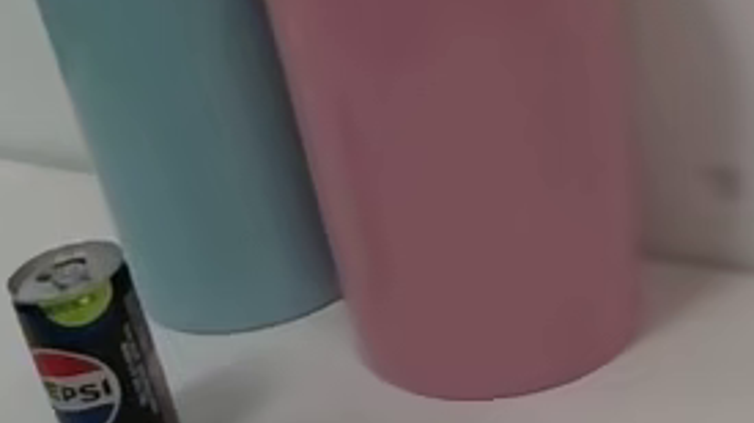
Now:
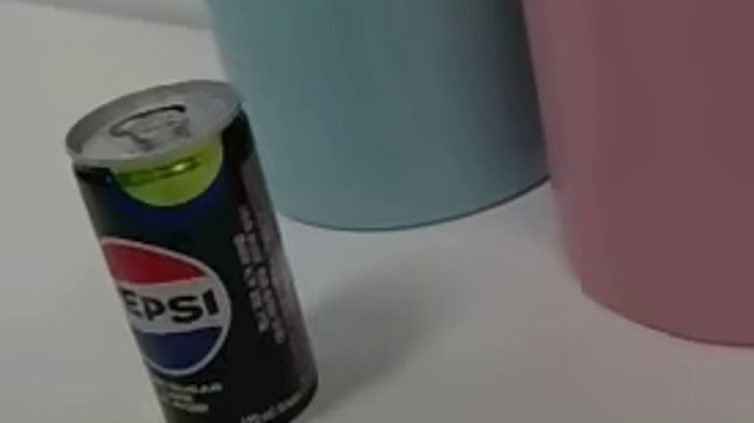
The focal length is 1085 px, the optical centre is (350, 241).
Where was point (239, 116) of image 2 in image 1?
[122, 265]
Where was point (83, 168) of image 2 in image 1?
[19, 304]
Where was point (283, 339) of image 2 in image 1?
[157, 411]
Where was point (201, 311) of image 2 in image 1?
[100, 394]
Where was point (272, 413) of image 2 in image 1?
out of view
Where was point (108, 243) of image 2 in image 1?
[37, 352]
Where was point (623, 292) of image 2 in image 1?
[387, 368]
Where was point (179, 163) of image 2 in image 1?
[84, 298]
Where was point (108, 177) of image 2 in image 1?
[36, 309]
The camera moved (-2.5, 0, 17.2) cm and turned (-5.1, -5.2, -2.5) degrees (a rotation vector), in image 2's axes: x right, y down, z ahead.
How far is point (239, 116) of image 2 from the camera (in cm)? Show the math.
Same point in image 1: (122, 265)
Lens distortion: small
With the camera's turn undone = (122, 265) rotated by (5.1, 5.2, 2.5) degrees = (224, 161)
Parallax in y = 161 - 116 = 45 px
Pixels from centre = 161 - 241 = -80 px
Depth = (focal length * move down - pixels from centre * move ahead) / parallax = (1085 * 0 - (-80) * 17.2) / 45 = (0 - (-1376)) / 45 = 1376 / 45 = 30.6 cm
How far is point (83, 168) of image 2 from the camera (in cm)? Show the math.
Same point in image 1: (19, 304)
Lens distortion: small
With the camera's turn undone = (19, 304) rotated by (5.1, 5.2, 2.5) degrees = (124, 195)
Parallax in x = 124 - 83 = 41 px
Pixels from centre = 124 - 350 = -226 px
Depth = (focal length * move right - pixels from centre * move ahead) / parallax = (1085 * (-2.5) - (-226) * 17.2) / 41 = (-2712.5 - (-3887.2)) / 41 = 1174.7 / 41 = 28.7 cm
